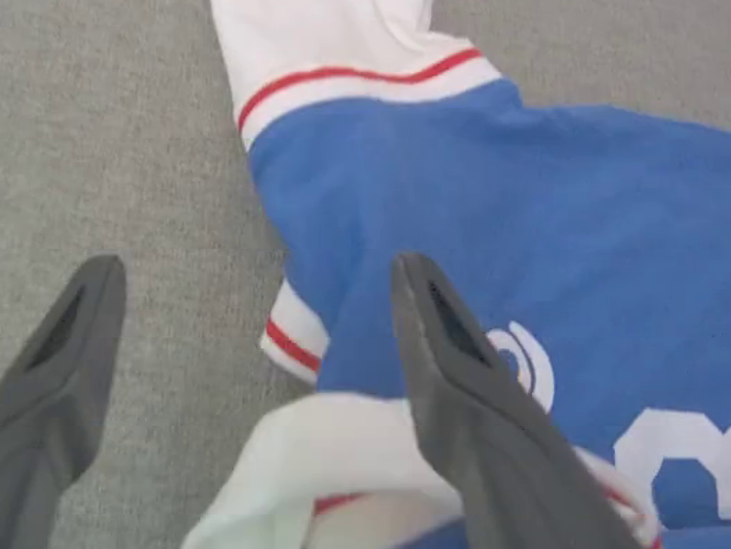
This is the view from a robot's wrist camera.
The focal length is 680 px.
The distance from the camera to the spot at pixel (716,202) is 29 cm.
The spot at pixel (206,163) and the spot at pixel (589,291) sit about 14 cm from each other.
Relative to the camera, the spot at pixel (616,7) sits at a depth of 33 cm.
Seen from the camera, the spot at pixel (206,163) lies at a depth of 21 cm.
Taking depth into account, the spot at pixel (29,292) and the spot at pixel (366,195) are 10 cm apart.
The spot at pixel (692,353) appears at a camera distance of 25 cm.
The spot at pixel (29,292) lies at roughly 18 cm from the camera.
